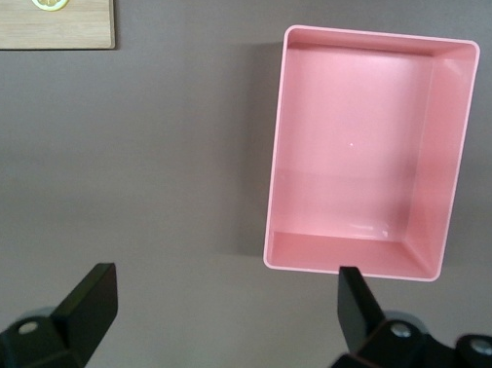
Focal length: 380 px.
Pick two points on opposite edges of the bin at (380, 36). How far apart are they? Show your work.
True size ≈ 25.8 cm
Edge pixels: (274, 145), (460, 163)
Apparent size = √((460 - 274)² + (163 - 145)²) = 187 px
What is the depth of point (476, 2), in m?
0.55
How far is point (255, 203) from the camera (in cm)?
60.3
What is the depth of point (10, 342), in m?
0.10
